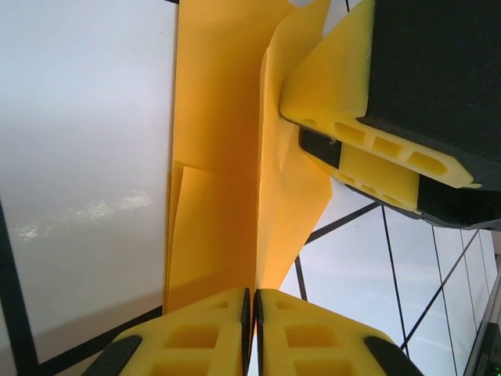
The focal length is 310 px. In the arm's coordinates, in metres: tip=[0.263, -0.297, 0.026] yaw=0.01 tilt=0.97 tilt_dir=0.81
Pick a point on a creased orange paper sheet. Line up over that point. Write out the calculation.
Creased orange paper sheet: pixel (215, 235)
Where the gripper would land: (215, 295)
Offset right in the picture ~ -0.001 m
Offset up in the picture ~ 0.021 m
Picture right, in the arm's axes = (cos(yaw), sin(yaw)) = (cos(0.01), sin(0.01)) = (1.000, 0.010)
Picture up, in the arm's axes = (-sin(yaw), cos(yaw)) = (-0.010, 1.000)
Move = offset right * picture right + offset up * picture up = -0.001 * (1.000, 0.010) + 0.021 * (-0.010, 1.000) = (-0.001, 0.021) m
Goal = tip + move = (0.263, -0.297) + (-0.001, 0.021) = (0.262, -0.276) m
Length of the move = sqrt((-0.001)**2 + 0.021**2) = 0.021 m
Already lined up (within 0.02 m)? 0.021 >= 0.02, so no
